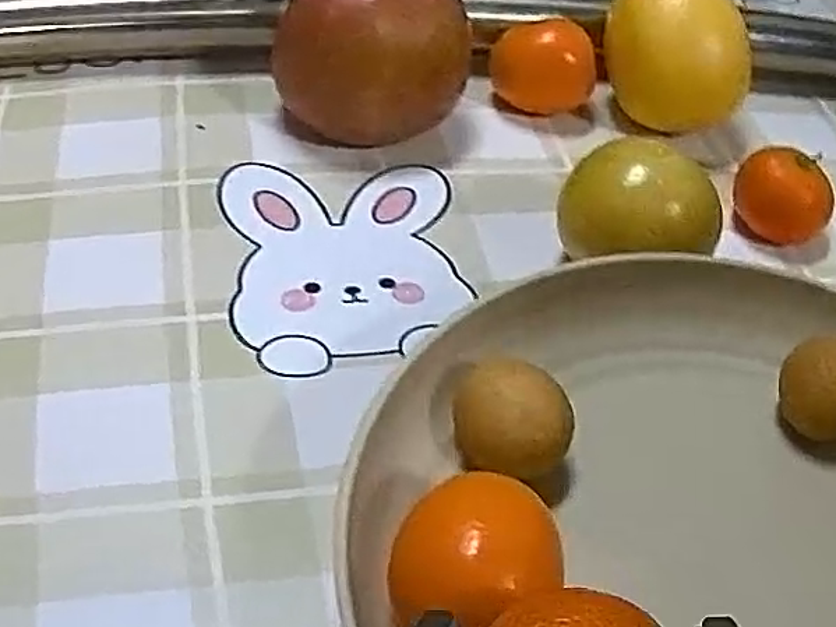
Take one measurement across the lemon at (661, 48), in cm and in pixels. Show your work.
Physical span ≈ 5.0 cm
Edge pixels: (603, 48), (750, 48)
Span in the image = 750 - 603 = 147 px
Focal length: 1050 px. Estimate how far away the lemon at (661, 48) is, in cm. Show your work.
Distance = focal length * physical span / span in the image = 1050 * 5.0 / 147 = 35.7 cm
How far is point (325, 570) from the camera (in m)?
0.215
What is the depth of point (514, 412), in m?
0.220
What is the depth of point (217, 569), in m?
0.209
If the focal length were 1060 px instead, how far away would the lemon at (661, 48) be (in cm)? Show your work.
Distance = focal length * physical span / span in the image = 1060 * 5.0 / 147 = 36.1 cm
